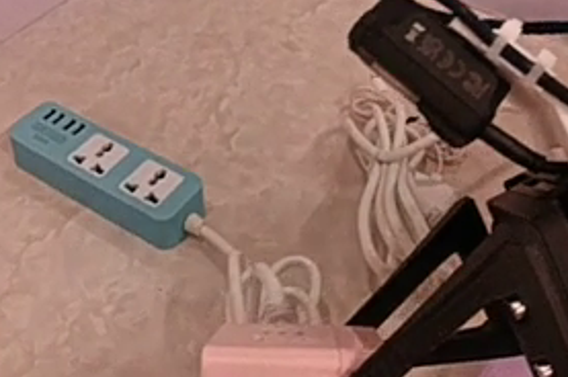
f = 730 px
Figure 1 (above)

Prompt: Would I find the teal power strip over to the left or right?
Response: left

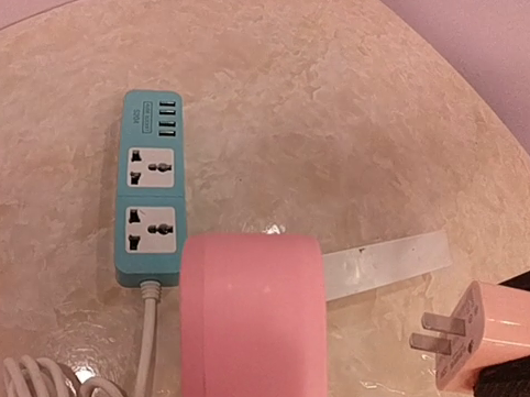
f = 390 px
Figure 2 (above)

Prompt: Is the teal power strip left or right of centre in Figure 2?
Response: left

